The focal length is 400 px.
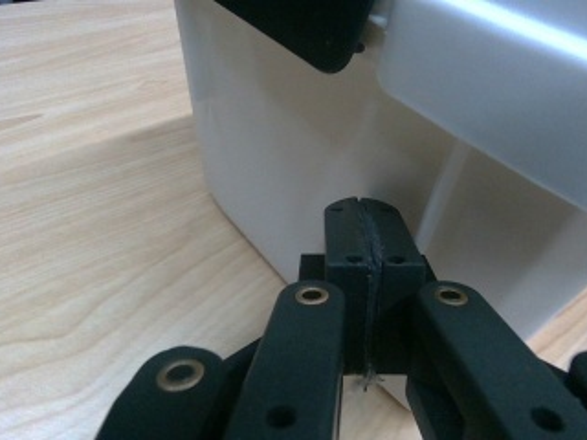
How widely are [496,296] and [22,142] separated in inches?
10.38

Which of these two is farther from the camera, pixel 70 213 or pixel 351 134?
pixel 70 213

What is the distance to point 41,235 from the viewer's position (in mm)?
194

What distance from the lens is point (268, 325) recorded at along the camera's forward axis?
0.065m

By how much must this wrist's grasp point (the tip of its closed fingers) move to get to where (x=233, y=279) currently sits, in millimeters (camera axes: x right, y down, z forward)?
(-44, 19, 70)

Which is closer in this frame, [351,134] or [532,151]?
[532,151]

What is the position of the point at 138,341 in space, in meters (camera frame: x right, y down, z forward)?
(-0.060, 0.048, 0.160)

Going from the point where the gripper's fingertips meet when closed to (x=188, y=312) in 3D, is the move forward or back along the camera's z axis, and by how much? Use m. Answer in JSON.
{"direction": "forward", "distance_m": 0.057}

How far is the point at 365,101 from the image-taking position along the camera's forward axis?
87mm

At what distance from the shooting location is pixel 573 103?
52 mm

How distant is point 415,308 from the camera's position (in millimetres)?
73

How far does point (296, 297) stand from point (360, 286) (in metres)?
0.014

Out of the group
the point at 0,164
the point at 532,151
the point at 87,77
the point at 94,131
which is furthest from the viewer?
the point at 87,77

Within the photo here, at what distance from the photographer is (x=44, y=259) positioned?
185 millimetres

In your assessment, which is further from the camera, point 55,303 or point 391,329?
point 55,303

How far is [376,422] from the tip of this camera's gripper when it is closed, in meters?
0.072

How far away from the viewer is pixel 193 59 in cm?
16.6

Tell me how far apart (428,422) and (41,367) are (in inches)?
5.66

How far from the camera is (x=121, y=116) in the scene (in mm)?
266

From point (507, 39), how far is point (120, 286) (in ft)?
0.559

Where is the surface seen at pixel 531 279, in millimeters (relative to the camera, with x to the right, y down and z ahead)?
(48, 12, 76)

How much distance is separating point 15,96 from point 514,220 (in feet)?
1.029

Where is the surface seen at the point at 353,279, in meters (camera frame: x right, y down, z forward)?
(0.012, 0.012, 0.077)

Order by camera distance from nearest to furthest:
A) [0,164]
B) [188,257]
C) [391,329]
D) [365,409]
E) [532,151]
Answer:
1. [532,151]
2. [391,329]
3. [365,409]
4. [188,257]
5. [0,164]

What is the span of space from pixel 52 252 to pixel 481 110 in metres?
0.191

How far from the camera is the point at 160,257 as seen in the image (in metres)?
0.189

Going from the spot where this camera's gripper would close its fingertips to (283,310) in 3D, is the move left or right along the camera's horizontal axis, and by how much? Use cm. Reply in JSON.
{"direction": "left", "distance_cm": 1.9}
